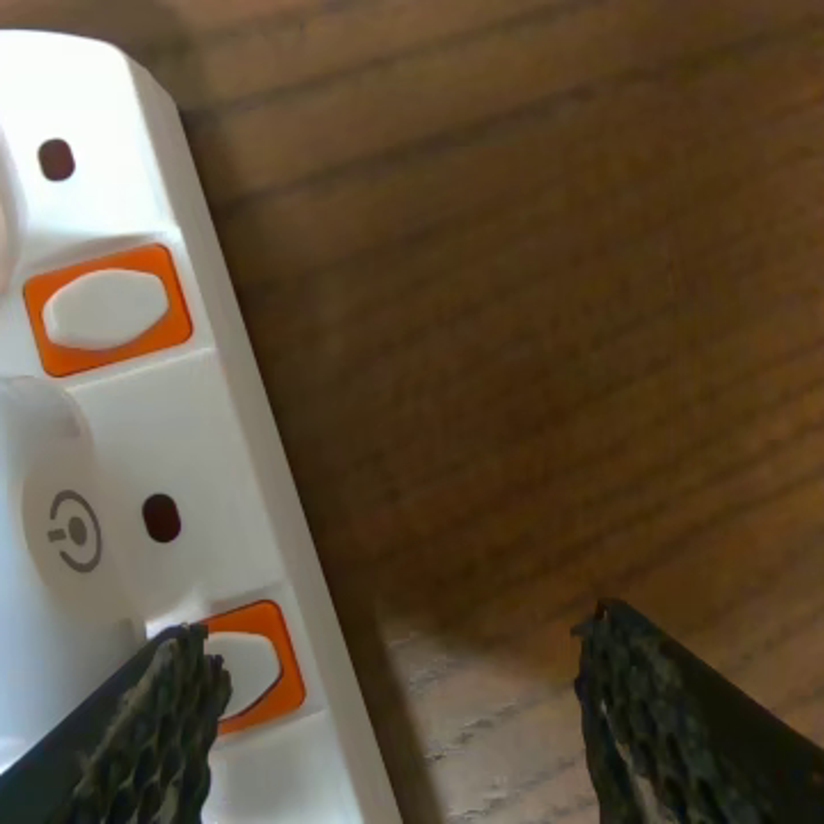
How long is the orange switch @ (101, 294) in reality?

It comes to about 2.2 centimeters.

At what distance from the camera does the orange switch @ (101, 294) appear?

That's 10.7 centimeters.

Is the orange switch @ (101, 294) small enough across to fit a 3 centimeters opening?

Yes.

